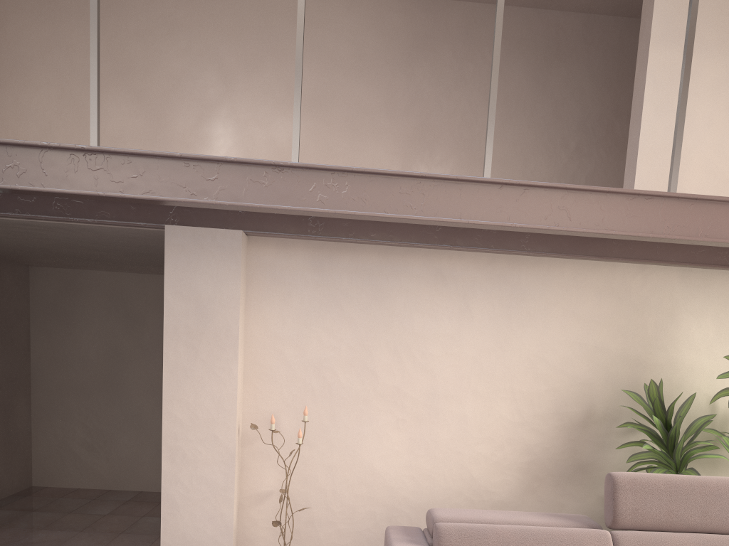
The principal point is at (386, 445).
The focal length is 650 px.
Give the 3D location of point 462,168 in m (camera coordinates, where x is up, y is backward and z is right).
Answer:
(2.29, -5.33, 0.63)

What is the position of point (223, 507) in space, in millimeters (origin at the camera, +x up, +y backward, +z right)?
(-346, -3590, -908)

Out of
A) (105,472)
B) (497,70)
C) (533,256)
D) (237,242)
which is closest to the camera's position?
(497,70)

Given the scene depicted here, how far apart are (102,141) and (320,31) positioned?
6.37 ft

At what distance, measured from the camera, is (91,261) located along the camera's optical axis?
5.20 m

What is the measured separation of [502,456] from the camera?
12.6 feet

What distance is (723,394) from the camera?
3.46 metres

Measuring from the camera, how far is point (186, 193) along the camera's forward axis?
112 inches

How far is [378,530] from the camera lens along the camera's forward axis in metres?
3.85

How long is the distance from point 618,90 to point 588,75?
0.28 metres

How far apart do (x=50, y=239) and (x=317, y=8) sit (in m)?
2.85

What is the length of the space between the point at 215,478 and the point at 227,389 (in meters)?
0.50

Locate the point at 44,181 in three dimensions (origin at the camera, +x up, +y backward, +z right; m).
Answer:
(1.15, -2.82, -1.49)

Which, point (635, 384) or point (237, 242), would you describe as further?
point (635, 384)

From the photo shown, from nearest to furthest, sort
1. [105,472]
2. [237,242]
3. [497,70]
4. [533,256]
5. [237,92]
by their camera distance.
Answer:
[497,70]
[237,242]
[533,256]
[237,92]
[105,472]

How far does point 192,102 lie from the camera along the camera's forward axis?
5142mm

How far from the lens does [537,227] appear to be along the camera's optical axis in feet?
9.62

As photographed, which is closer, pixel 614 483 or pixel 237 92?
pixel 614 483

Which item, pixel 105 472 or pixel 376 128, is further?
pixel 105 472

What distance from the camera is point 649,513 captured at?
293 centimetres

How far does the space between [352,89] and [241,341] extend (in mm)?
2871

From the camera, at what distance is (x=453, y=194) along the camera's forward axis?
9.58 ft

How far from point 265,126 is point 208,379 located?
2.80m
